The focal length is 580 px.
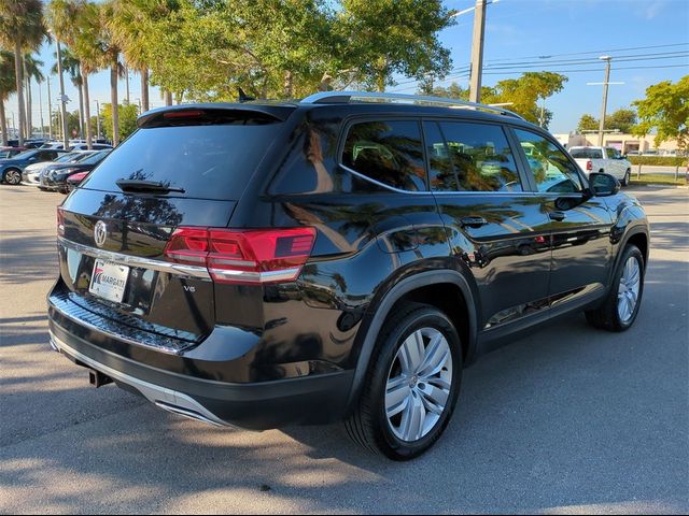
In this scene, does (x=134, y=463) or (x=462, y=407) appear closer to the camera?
(x=134, y=463)

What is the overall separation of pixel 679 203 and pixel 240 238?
20310 mm

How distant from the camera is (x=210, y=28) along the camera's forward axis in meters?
13.3

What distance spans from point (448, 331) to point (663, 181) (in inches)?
1327

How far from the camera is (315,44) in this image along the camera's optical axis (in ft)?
42.2

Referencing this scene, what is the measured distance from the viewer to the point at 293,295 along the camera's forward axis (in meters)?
2.39

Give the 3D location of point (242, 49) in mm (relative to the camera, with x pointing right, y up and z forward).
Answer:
(-2492, 5102, 14117)

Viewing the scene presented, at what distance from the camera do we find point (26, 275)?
6.95m

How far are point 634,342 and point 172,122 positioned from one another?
14.0 ft

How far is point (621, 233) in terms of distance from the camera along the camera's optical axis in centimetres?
495

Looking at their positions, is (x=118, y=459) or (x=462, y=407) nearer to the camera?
(x=118, y=459)

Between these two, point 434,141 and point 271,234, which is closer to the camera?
point 271,234

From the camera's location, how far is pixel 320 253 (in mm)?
2467

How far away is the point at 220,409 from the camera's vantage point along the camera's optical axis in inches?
94.3

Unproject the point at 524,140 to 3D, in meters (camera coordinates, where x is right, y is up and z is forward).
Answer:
(1.28, 0.83, 4.08)

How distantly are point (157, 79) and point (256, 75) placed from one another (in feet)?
9.51

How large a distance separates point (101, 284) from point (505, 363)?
3.05 metres

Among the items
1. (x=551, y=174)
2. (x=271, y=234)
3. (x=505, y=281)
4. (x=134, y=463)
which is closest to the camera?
(x=271, y=234)

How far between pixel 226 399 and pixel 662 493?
2144 millimetres

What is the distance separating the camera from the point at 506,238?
351 cm

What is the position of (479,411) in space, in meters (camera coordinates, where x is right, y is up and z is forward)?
(0.86, -0.97, 3.65)

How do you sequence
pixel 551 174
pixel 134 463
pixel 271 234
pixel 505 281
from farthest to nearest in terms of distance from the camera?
1. pixel 551 174
2. pixel 505 281
3. pixel 134 463
4. pixel 271 234

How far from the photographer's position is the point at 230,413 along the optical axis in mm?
2400
